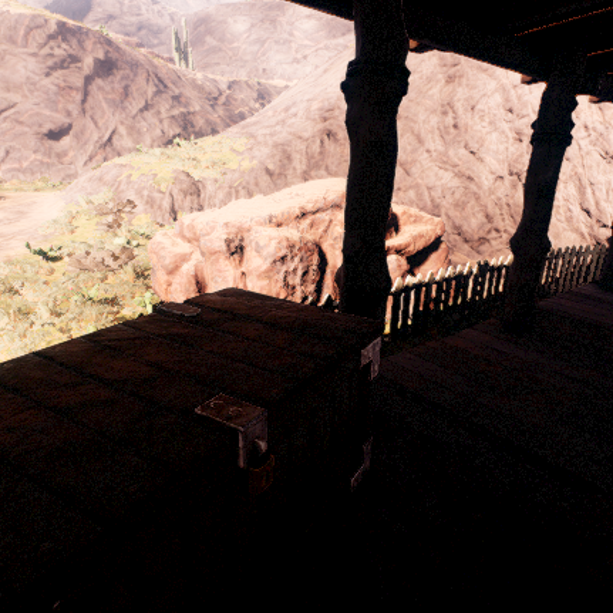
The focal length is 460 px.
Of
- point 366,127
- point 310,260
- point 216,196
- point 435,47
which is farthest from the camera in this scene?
point 216,196

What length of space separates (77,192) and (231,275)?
13.2 m

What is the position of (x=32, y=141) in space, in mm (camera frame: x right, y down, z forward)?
(-14770, -8914, 25715)

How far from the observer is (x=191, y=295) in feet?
22.4

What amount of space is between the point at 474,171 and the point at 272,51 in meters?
48.1

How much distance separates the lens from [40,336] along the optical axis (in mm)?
5895

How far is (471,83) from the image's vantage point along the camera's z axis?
14.1 metres

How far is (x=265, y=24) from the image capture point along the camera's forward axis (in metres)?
54.4

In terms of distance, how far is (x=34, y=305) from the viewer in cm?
732

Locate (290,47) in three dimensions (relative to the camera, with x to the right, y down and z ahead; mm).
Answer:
(-1700, -29502, 51913)

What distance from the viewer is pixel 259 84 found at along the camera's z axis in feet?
145

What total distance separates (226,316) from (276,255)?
4264 millimetres

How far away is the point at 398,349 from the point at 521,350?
2259 mm

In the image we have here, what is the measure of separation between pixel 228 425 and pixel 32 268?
938cm

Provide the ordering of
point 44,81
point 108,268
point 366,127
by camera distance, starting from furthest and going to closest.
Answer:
point 44,81 → point 108,268 → point 366,127

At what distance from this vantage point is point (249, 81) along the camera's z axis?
142 ft

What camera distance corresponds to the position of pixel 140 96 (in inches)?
1211

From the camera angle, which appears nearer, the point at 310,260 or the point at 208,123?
the point at 310,260

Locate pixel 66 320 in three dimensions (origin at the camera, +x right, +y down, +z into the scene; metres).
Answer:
(-3.32, 0.20, 6.59)

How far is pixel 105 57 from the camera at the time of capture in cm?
3107

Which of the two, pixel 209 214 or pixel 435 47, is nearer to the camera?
pixel 435 47

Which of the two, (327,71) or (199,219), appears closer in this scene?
(199,219)

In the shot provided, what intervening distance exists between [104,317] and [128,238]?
653cm
